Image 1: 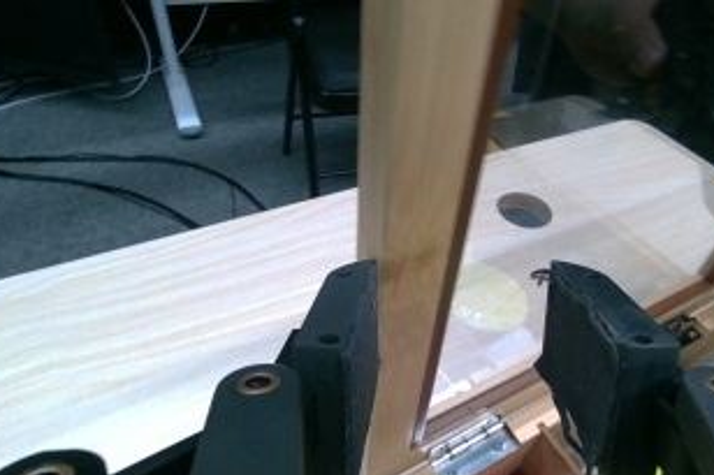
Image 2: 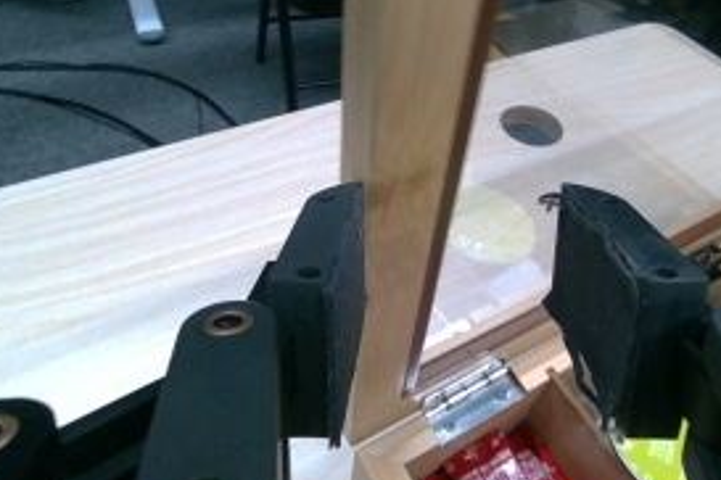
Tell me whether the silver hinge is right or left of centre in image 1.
right

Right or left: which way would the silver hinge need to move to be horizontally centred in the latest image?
left

